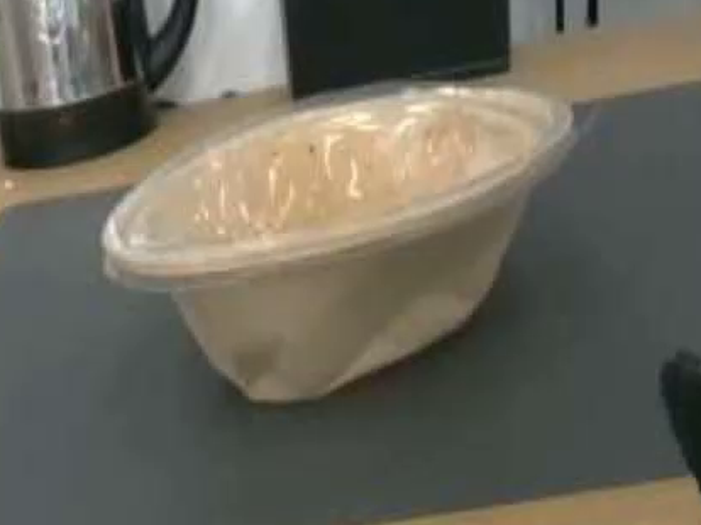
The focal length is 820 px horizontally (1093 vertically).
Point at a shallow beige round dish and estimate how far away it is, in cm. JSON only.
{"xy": [331, 237], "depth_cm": 28.0}
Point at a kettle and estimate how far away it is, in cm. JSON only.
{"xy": [77, 60], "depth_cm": 71.2}
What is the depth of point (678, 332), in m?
0.335
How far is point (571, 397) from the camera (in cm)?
31.0
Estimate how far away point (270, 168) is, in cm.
40.0
